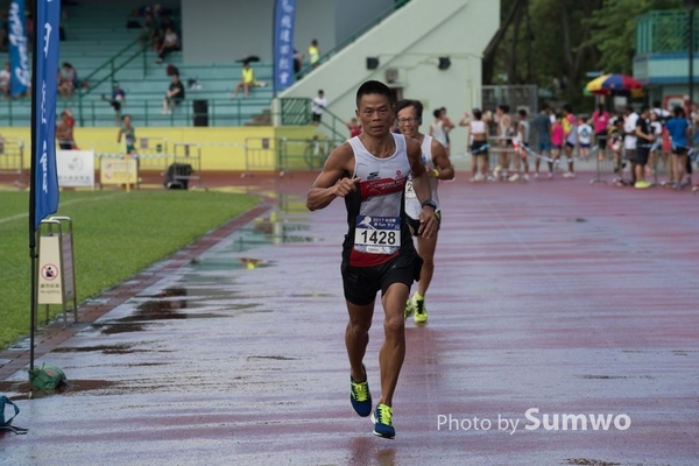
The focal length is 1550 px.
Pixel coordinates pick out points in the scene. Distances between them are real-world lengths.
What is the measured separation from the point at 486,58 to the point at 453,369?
181 ft

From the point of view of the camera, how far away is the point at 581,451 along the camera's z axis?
791 cm

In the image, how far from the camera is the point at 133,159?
35719mm

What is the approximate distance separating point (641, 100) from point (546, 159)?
26.8 meters

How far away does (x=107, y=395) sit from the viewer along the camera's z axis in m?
9.83

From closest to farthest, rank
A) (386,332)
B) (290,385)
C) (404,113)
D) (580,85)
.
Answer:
1. (386,332)
2. (290,385)
3. (404,113)
4. (580,85)

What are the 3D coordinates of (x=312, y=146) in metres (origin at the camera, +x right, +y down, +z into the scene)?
(-1.09, -2.58, 45.91)

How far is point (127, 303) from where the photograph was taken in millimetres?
14773

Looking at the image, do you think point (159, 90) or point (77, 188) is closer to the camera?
point (77, 188)

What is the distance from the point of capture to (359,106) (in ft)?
28.6

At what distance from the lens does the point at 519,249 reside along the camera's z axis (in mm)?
19750

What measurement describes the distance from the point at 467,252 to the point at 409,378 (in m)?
9.34

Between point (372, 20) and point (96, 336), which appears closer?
point (96, 336)

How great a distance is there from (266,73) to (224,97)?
2.59 metres

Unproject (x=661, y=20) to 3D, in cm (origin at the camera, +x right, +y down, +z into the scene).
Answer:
(1011, -690, 5016)

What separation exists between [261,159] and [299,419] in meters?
36.9

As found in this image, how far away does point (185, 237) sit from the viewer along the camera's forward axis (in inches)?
882

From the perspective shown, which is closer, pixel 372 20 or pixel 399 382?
pixel 399 382

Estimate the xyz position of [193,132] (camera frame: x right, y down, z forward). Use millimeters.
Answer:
(-4689, -3038, 46625)

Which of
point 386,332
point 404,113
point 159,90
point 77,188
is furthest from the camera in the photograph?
point 159,90

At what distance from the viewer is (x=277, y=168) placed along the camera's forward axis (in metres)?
45.2

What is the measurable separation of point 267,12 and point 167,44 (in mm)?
3933

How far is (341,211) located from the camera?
28469mm
